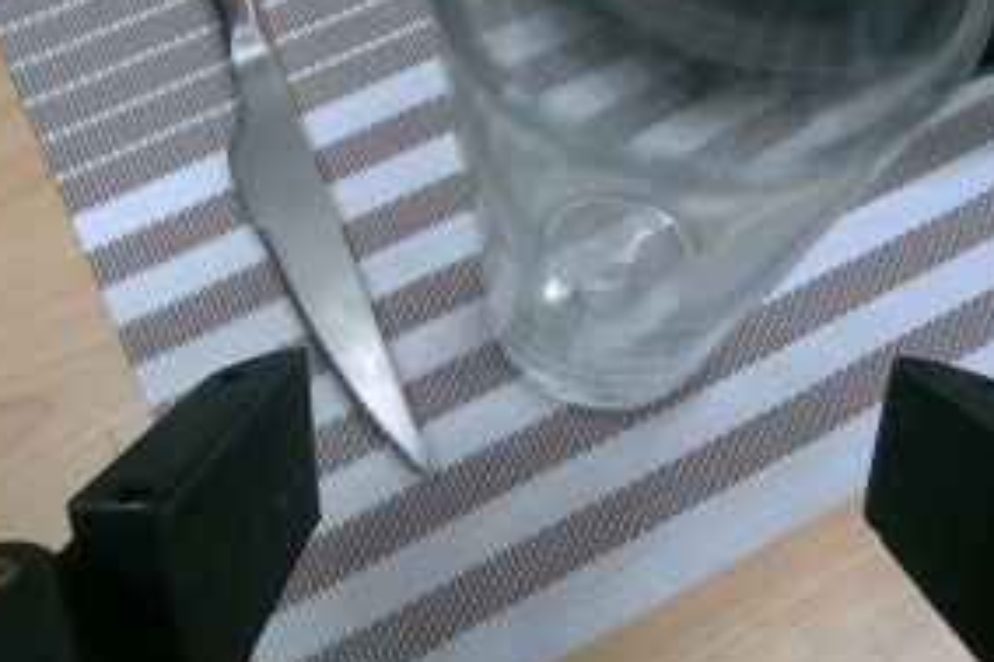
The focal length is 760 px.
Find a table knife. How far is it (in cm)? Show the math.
Pixel: (274, 169)
Edge pixels: (264, 229), (330, 204)
Size in pixels = √((330 − 264)² + (229 − 204)²) = 71 px
Real size ≈ 1.7 cm
Distance from the camera = focal length × real size / size in pixels = 760 × 1.7 / 71 = 18.2 cm
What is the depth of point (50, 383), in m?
0.181
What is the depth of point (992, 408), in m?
0.084
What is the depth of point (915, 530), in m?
0.094
